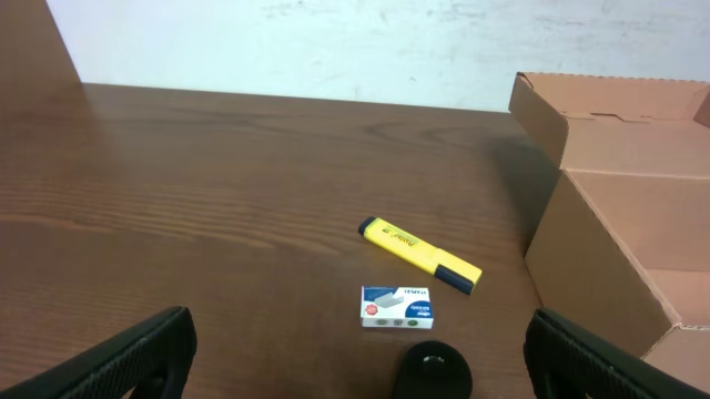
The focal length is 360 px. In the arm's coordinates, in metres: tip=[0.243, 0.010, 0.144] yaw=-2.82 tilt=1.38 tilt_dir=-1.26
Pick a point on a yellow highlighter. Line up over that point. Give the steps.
Yellow highlighter: pixel (439, 264)
Where the gripper would land: below the picture
Error right in the picture ≈ 0.076 m
Error up in the picture ≈ 0.156 m
Picture right, in the arm's axes = (cos(yaw), sin(yaw)) = (cos(-2.82), sin(-2.82)) = (-0.949, -0.316)
Picture up, in the arm's axes = (-sin(yaw), cos(yaw)) = (0.316, -0.949)
Move = error right × picture right + error up × picture up = 0.076 × (-0.949, -0.316) + 0.156 × (0.316, -0.949) = (-0.023, -0.172) m
Goal = tip + move = (0.243, 0.010) + (-0.023, -0.172) = (0.220, -0.162) m
Distance to move = √((-0.023)² + (-0.172)²) = 0.174 m
Lined up already (within 0.02 m)? 0.174 ≥ 0.02, so no
